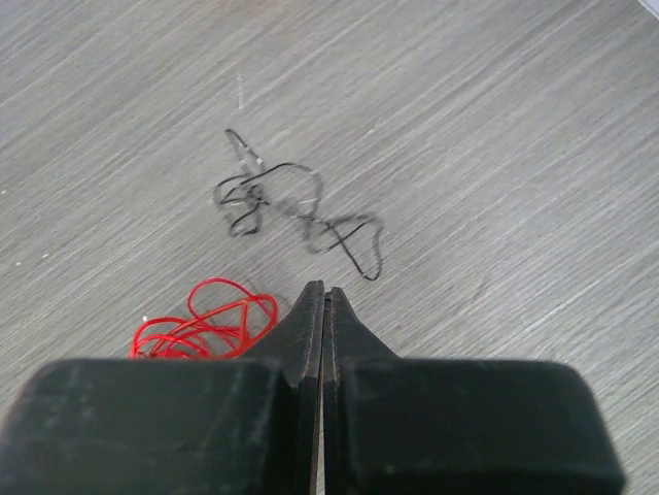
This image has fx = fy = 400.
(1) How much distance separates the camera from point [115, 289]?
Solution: 0.266 m
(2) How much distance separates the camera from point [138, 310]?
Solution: 0.261 m
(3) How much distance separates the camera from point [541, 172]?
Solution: 0.240 m
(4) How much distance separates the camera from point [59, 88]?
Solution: 0.304 m
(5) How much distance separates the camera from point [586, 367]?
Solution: 0.218 m
